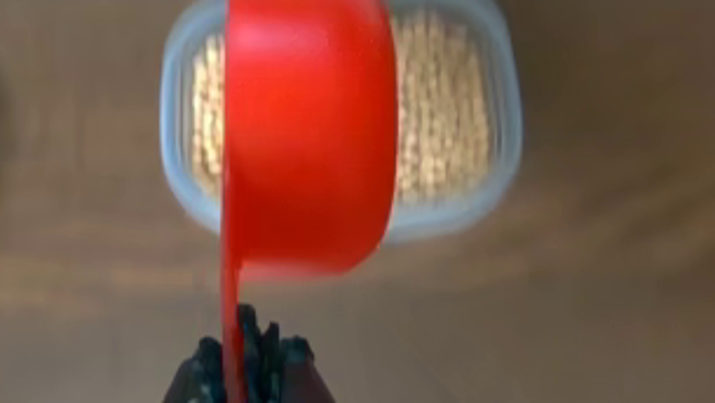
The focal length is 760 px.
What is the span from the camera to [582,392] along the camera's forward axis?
388 mm

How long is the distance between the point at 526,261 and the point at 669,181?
0.083 m

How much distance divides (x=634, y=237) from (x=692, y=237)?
2.7cm

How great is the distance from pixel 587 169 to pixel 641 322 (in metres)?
0.078

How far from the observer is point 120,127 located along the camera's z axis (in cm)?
41.4

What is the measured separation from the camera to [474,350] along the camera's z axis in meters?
0.391

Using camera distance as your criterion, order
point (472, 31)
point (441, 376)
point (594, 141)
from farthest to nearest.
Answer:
point (594, 141) > point (441, 376) > point (472, 31)

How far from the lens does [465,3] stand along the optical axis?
0.357 meters

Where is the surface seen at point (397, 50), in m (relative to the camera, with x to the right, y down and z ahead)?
(0.018, -0.073, 0.373)

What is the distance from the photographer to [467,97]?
363mm

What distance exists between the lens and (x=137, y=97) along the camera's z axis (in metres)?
0.419

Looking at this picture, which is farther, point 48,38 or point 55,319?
point 48,38

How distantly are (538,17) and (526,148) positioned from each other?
7.7 centimetres

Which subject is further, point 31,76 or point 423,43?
point 31,76

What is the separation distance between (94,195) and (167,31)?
0.106 metres

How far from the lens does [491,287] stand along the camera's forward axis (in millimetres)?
399

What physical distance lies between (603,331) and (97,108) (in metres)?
0.288

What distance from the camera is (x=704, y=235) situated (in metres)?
0.408

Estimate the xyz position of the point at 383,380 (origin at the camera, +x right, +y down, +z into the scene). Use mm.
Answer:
(11, 87, 386)

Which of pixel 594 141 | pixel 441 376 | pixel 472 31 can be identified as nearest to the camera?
pixel 472 31

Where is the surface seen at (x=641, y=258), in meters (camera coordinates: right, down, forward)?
(0.136, 0.027, 0.404)

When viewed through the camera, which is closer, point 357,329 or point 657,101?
point 357,329

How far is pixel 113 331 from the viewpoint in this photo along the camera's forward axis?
0.388 metres
